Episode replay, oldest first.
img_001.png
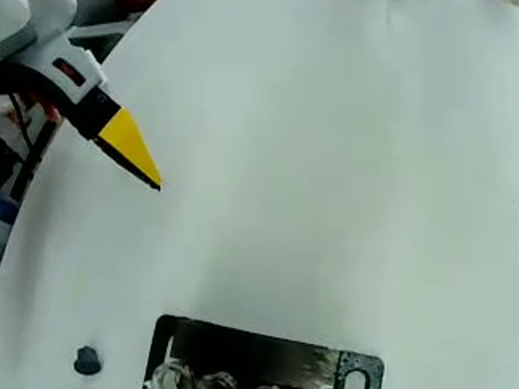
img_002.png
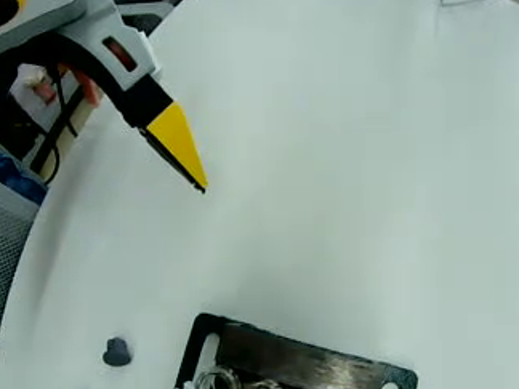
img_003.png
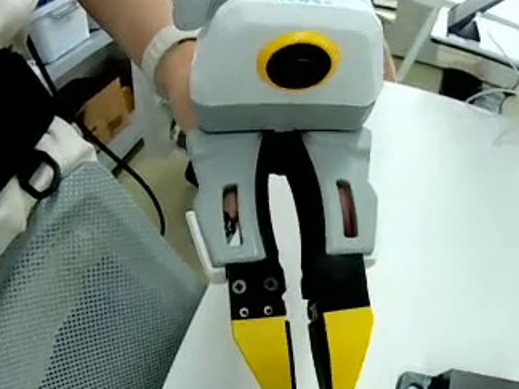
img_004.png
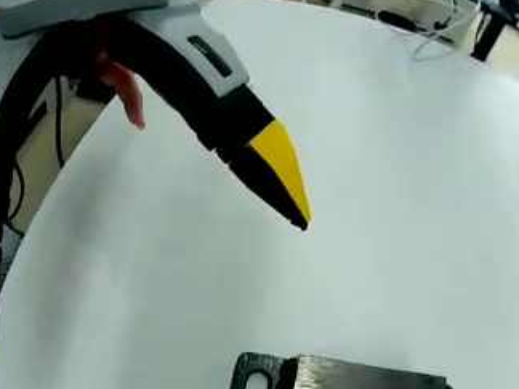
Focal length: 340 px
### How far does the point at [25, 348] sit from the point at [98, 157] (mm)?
About 160 millimetres apart.

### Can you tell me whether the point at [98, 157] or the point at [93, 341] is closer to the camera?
The closer one is the point at [93, 341].

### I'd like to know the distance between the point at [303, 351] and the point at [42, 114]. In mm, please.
About 1626 millimetres apart.

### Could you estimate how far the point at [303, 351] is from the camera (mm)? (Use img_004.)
I'd say 184 millimetres.

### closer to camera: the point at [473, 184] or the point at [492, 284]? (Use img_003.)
I'd say the point at [492, 284].

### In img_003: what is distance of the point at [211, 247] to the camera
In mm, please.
I'd say 131 millimetres.

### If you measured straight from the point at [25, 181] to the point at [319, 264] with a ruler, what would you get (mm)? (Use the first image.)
Estimated: 1492 millimetres.

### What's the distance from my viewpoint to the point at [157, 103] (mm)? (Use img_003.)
About 971 millimetres.

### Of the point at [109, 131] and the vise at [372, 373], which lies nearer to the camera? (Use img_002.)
It's the vise at [372, 373].

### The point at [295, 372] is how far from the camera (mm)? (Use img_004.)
The point at [295, 372] sits about 140 millimetres away.

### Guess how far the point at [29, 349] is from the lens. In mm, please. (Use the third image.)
191 millimetres.

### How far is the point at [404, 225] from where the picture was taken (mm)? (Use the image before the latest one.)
Roughly 340 millimetres from the viewpoint.

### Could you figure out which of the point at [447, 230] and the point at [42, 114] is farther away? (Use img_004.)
That's the point at [42, 114].

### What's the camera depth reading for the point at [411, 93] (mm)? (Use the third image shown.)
About 548 millimetres.

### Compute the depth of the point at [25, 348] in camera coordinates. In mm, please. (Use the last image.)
Looks like 170 millimetres.

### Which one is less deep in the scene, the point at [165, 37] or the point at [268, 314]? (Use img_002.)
The point at [268, 314], it seems.

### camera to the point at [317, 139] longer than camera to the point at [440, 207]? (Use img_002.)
Yes.

